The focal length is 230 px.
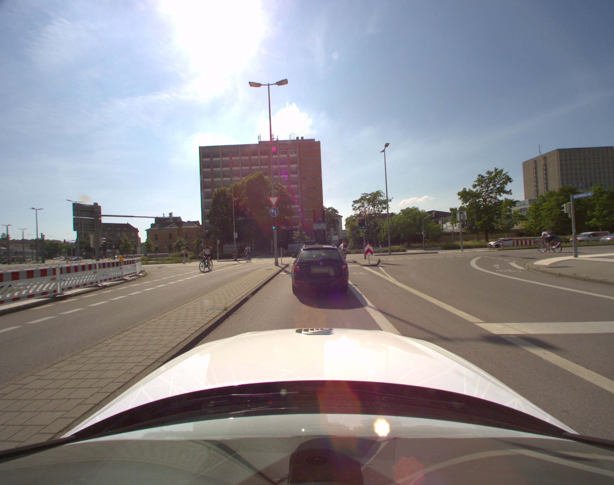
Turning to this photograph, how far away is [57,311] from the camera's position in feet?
20.6

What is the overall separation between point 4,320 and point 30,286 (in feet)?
35.8

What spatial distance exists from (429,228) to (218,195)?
147 ft

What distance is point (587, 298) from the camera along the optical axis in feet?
18.7

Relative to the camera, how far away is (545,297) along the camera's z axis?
19.2 ft

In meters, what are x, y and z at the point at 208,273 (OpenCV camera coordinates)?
(-6.31, 1.95, 14.08)

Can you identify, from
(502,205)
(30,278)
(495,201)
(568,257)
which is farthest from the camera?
(495,201)

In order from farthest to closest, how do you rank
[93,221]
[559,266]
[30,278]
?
1. [93,221]
2. [559,266]
3. [30,278]

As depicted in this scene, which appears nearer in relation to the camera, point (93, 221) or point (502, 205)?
point (93, 221)

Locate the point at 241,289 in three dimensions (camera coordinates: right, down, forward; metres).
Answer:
(-2.20, 1.50, 7.27)

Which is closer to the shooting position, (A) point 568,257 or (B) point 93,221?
(A) point 568,257

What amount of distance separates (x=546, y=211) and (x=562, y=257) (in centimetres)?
5331

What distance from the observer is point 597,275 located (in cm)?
806

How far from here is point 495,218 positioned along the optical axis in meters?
42.9

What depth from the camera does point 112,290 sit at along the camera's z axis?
9.35m

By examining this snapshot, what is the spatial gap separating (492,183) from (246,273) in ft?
183

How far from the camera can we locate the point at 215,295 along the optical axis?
6.43 metres

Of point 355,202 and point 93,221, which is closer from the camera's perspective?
point 93,221

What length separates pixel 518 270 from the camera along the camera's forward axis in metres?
10.6

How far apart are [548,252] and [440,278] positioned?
45.3 ft

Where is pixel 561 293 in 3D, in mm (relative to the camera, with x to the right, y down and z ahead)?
(6824, 1406, 6263)

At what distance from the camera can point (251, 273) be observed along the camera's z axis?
37.3ft

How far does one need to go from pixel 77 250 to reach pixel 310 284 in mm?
57928
